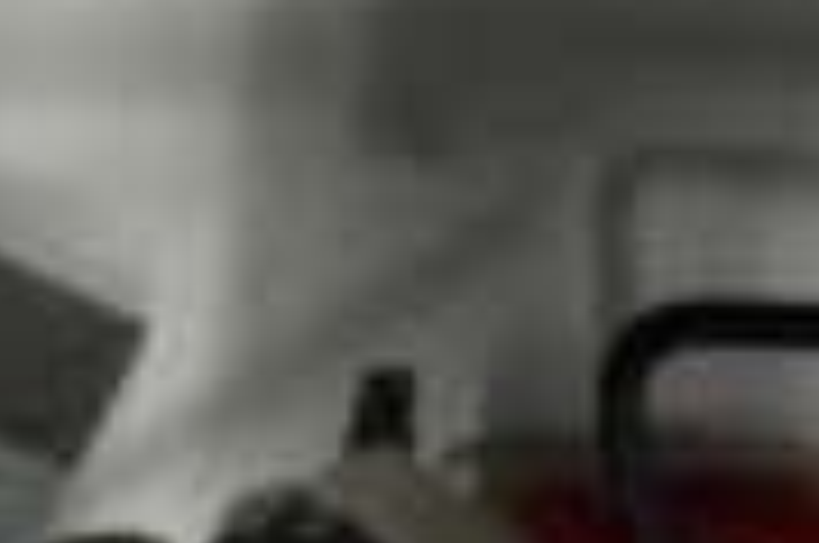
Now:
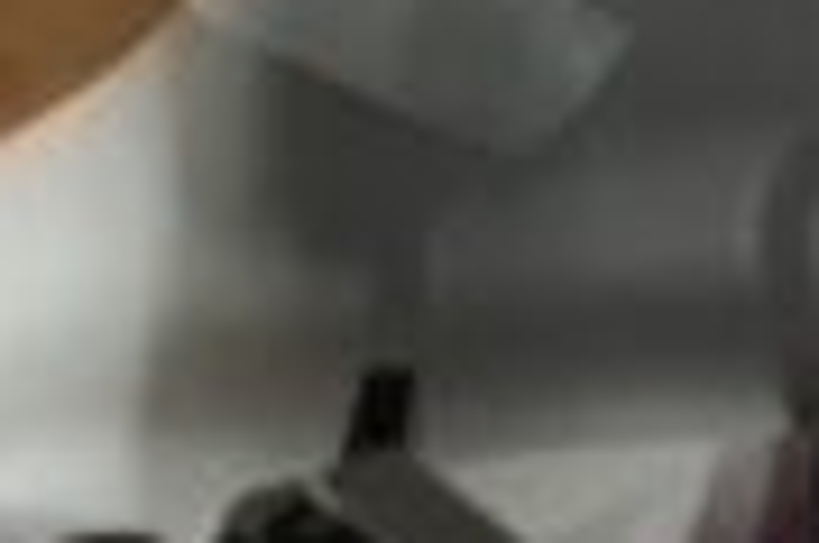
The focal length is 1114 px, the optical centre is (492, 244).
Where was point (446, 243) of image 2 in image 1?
out of view
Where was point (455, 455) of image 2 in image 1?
[343, 151]
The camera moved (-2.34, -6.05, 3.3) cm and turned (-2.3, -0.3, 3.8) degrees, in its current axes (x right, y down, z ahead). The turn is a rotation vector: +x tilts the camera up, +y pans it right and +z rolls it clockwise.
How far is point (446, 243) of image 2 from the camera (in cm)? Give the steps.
In image 1: out of view, so can't triangulate
Estimated depth ≈ 17.0 cm
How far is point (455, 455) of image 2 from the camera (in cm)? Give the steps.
In image 1: (343, 151)
Lens distortion: small
With the camera's turn undone = (343, 151) rotated by (2.3, 0.3, -3.8) degrees = (341, 116)
Parallax in y = 116 - 455 = -339 px
Pixels from centre = 116 - 244 = -128 px
Depth = (focal length × move down - pixels from centre × move ahead) / parallax = (1114 × (-6.05) - (-128) × 3.3) / (-339) = (-6739.7 - (-422.4)) / (-339) = -6317.3 / (-339) = 18.6 cm
